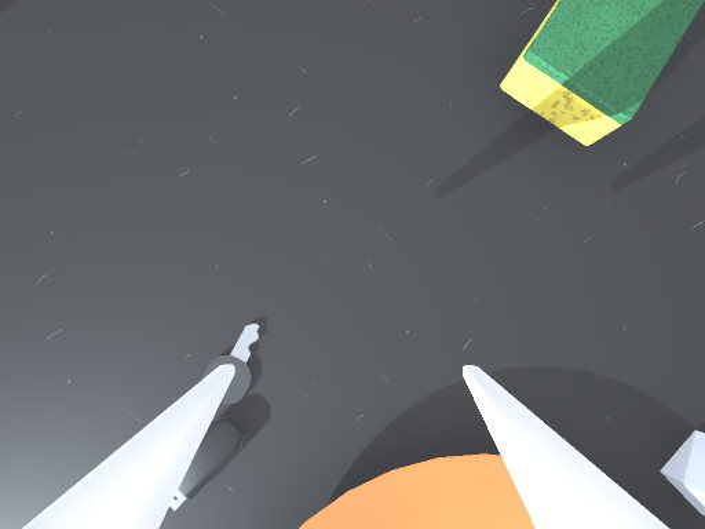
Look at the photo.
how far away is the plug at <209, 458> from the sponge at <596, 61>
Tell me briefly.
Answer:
Around 26.1 centimetres, point to point.
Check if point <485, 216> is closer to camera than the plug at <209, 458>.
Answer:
nope
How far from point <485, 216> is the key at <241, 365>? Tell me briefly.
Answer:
~14.8 centimetres
